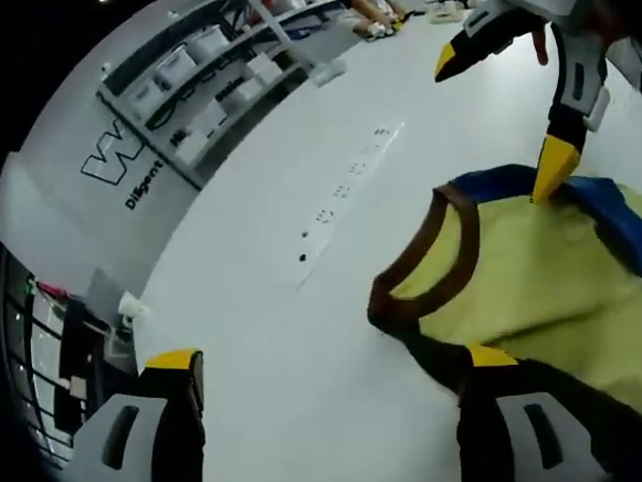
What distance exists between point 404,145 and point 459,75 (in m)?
0.251

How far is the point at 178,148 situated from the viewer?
4.784 feet

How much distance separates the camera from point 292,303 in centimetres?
25.1

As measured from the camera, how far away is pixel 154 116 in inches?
62.30

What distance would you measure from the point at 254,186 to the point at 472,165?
393 mm

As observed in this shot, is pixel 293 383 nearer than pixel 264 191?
Yes

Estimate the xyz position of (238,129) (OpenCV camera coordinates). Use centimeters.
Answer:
(-87.5, -115.1, 214.7)

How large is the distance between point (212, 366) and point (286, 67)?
2.690 metres

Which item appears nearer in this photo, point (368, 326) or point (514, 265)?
point (514, 265)

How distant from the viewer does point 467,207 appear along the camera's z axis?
7.26 inches

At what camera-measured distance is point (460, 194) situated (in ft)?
0.642

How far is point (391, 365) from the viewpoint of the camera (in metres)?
0.162

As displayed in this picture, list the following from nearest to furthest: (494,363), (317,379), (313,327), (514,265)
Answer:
1. (494,363)
2. (514,265)
3. (317,379)
4. (313,327)

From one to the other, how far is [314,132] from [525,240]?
0.430m

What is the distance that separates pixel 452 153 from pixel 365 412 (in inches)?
11.31

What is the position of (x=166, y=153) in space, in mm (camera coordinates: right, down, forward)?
(-1179, -662, 1406)

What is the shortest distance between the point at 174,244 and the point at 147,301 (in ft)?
0.636

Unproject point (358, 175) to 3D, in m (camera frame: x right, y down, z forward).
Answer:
(0.049, -0.088, 0.302)

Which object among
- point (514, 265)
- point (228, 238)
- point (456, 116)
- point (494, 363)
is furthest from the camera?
point (228, 238)

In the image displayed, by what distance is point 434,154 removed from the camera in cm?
24.9

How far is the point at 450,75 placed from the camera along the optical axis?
6.29 inches

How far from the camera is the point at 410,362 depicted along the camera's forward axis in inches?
6.12

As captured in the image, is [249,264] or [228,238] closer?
[249,264]
